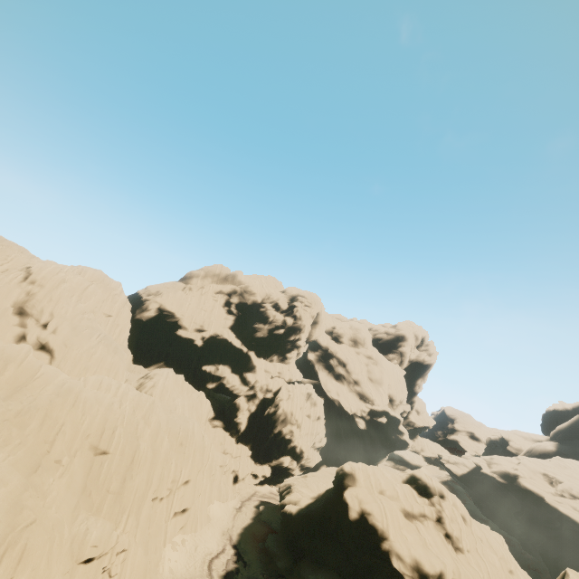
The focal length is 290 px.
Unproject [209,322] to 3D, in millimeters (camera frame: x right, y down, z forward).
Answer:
(-16369, 6751, 59188)

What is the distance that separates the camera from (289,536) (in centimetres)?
3012

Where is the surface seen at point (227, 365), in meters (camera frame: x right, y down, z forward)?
(-11.89, 14.49, 55.53)

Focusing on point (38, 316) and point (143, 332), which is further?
point (143, 332)

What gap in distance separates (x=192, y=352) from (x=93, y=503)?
117 feet

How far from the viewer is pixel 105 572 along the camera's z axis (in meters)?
18.5

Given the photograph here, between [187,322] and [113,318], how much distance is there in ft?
41.1

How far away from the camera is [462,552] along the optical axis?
26.5m

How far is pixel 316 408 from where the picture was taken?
60906 millimetres

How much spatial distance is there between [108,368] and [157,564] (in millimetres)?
20705

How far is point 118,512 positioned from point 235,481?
27.8m

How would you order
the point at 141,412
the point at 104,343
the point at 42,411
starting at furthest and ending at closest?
the point at 104,343, the point at 141,412, the point at 42,411

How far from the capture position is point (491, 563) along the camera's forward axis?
2812 centimetres

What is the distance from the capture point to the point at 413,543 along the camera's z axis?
2506 centimetres

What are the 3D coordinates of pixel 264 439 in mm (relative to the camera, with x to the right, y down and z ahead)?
(-4420, 26603, 51438)

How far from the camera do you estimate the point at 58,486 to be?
61.4 ft

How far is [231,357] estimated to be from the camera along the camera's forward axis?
186ft

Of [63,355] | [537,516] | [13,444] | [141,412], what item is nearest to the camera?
[13,444]

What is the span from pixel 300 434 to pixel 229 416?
14948 mm

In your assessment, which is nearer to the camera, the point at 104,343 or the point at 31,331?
the point at 31,331

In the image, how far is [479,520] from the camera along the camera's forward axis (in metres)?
67.4

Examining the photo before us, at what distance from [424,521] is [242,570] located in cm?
1798
